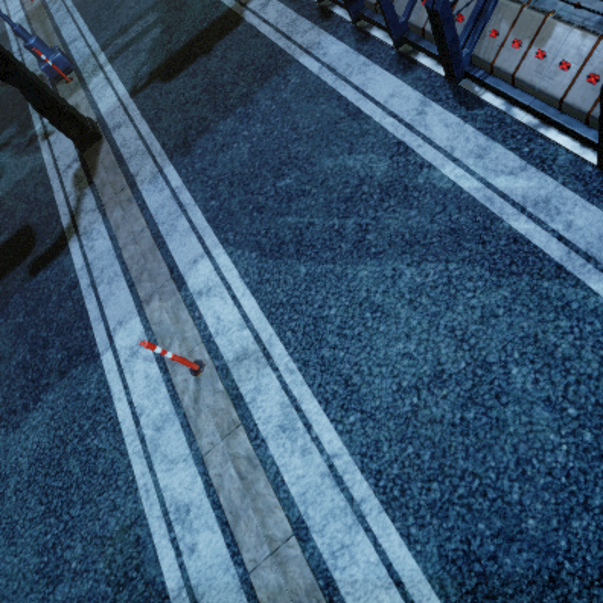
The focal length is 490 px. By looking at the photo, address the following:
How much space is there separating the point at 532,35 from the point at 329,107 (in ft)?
9.79

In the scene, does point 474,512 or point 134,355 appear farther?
point 134,355

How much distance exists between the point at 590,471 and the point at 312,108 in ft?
19.1

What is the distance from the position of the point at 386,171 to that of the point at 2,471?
251 inches

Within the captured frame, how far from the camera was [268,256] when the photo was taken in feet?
21.2

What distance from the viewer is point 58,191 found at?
9.48 metres

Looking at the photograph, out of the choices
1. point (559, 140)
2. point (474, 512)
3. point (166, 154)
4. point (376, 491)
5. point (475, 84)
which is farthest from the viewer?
point (166, 154)

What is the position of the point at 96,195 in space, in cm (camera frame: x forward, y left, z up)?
(889, 367, 196)

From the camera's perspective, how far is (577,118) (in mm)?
4957

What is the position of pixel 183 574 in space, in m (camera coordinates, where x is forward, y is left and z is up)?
(5.35, 1.13, -2.63)

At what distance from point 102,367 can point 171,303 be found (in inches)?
49.2

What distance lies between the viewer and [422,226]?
5.57 m

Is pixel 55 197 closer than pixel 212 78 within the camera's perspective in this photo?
No

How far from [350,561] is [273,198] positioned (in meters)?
4.41

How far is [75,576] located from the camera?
19.4 ft

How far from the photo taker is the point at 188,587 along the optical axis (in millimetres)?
5277

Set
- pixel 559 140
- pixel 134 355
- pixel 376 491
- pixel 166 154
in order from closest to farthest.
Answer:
pixel 376 491, pixel 559 140, pixel 134 355, pixel 166 154

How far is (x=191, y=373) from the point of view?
6.24 m

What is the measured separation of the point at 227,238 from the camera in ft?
22.8

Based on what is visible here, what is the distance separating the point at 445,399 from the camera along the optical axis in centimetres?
476

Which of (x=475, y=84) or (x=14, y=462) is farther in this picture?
(x=14, y=462)

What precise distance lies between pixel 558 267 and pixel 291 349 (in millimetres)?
2995

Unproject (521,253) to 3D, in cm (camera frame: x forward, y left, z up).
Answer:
(491, -230, 51)
